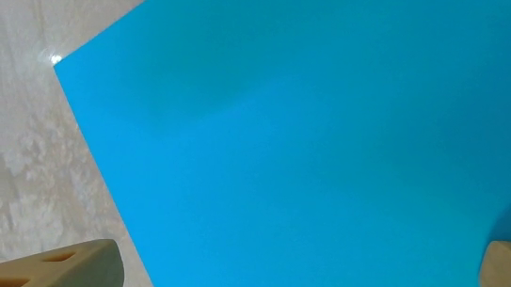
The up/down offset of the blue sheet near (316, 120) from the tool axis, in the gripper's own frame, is 2.7 cm up.
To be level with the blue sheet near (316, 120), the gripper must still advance 2.4 cm.
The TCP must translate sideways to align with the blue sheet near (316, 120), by 0.4 cm to the right.
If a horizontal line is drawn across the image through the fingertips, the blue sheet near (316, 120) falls above it.
